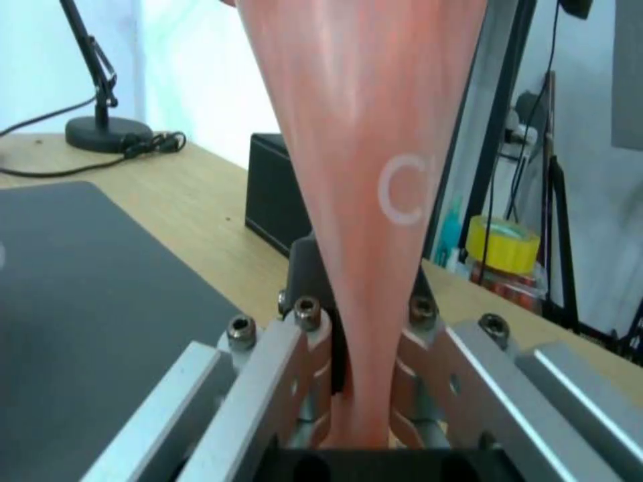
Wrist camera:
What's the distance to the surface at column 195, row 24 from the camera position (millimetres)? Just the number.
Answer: 735
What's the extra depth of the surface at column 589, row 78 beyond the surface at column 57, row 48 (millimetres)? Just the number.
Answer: 1061
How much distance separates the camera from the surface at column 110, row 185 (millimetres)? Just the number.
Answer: 472
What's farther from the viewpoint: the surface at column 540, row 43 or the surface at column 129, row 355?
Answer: surface at column 540, row 43
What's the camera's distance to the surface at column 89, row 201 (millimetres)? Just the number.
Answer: 397
